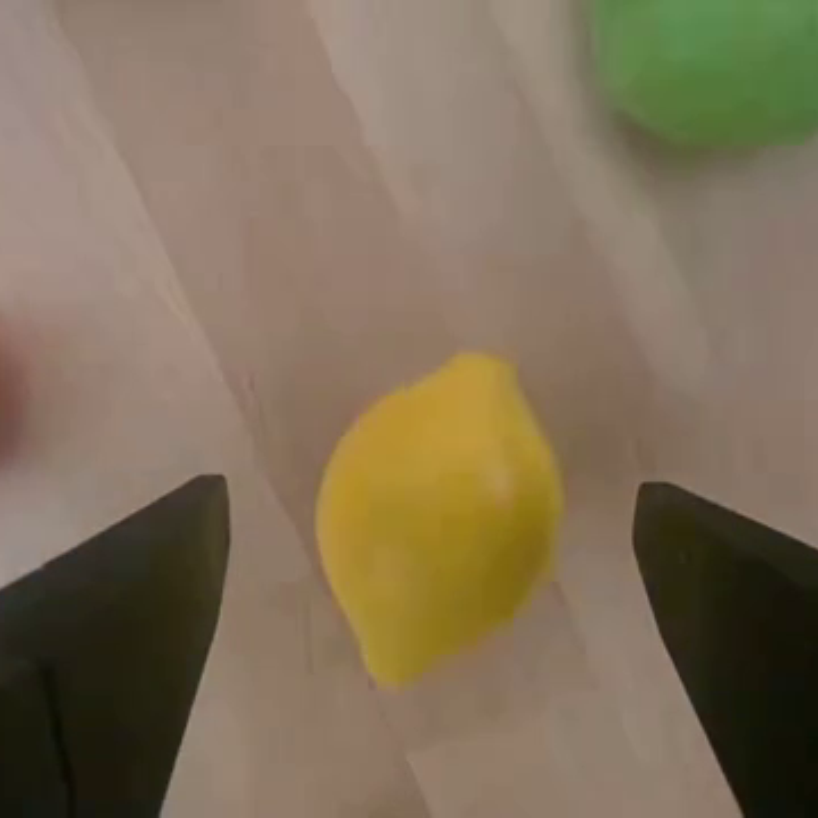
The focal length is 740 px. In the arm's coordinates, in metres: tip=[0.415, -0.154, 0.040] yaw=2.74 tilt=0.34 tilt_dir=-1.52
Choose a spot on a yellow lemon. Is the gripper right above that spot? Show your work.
Yellow lemon: at (441, 498)
Where the gripper would land: (438, 518)
Gap right in the picture ~ 0.001 m
Gap up in the picture ~ 0.003 m
Picture right, in the arm's axes = (cos(yaw), sin(yaw)) = (cos(2.74), sin(2.74)) = (-0.920, 0.391)
Picture up, in the arm's axes = (-sin(yaw), cos(yaw)) = (-0.391, -0.920)
Move = gap right * picture right + gap up * picture up = 0.001 * (-0.920, 0.391) + 0.003 * (-0.391, -0.920) = (-0.002, -0.002) m
Goal = tip + move = (0.415, -0.154) + (-0.002, -0.002) = (0.413, -0.156) m
Distance to move = sqrt((-0.002)**2 + (-0.002)**2) = 0.003 m
Lined up (within 0.02 m)? 0.003 < 0.02, so yes
